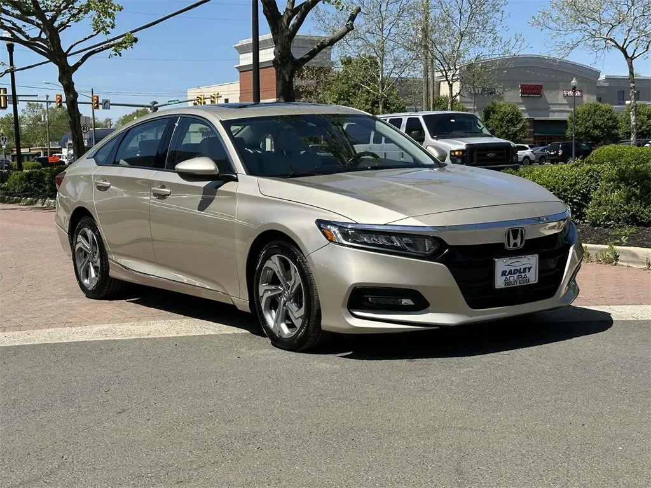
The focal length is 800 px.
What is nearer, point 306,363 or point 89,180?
point 306,363

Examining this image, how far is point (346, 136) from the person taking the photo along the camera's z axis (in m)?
6.34

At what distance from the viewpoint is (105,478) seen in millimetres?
3451

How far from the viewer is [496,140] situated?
724 inches

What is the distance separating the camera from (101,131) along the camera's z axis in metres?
52.7

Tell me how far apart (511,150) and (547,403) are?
48.8 ft

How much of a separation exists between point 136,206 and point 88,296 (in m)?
1.48

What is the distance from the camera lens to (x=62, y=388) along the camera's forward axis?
484 cm

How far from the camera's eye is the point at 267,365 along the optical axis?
510cm

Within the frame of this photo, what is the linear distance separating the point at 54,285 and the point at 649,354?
5.96 m

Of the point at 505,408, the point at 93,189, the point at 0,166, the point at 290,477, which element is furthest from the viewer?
the point at 0,166

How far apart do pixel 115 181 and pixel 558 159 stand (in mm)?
46015

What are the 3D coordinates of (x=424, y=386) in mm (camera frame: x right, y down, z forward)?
(559, 798, 4516)

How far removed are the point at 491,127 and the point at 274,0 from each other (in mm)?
50456

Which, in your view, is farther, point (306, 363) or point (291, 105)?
point (291, 105)

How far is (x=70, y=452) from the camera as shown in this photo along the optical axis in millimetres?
3783

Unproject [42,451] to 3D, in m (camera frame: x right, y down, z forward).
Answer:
(-1.35, 0.99, 3.83)

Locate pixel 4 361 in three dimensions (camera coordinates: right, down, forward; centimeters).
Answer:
(-221, 81, 554)

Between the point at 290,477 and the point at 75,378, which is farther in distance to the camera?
the point at 75,378

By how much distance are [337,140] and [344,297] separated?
5.88 ft

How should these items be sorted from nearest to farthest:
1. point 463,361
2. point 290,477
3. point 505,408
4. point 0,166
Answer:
point 290,477, point 505,408, point 463,361, point 0,166

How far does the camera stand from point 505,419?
396cm

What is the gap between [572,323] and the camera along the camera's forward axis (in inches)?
235
